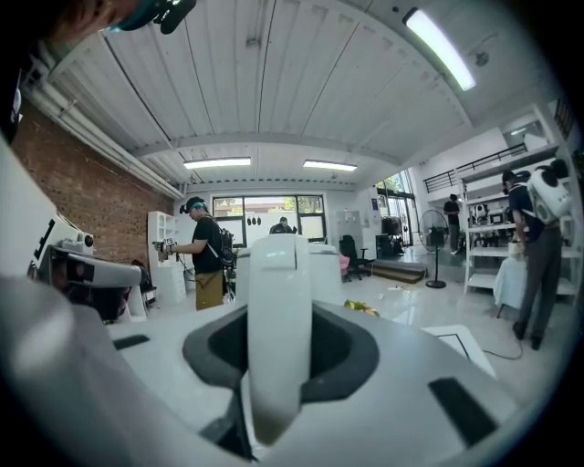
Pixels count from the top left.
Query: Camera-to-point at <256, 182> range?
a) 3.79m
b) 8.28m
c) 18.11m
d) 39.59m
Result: a
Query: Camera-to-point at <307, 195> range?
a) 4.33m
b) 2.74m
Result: a
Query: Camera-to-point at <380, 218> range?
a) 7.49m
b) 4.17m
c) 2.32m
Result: b
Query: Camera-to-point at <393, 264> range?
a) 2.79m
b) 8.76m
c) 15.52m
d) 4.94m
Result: a
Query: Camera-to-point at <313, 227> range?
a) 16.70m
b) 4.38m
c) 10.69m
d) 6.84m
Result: b
